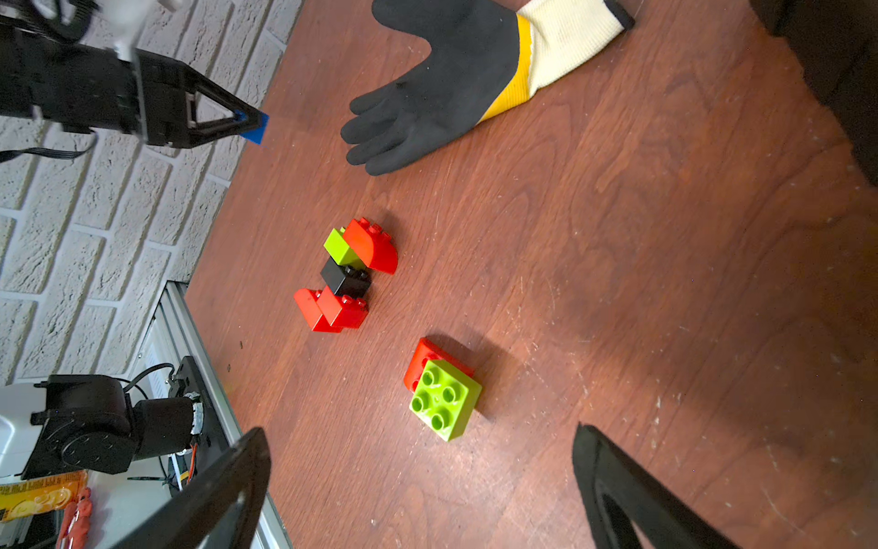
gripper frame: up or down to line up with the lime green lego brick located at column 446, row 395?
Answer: down
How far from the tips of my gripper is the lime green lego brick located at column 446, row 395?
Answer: 8.7 cm
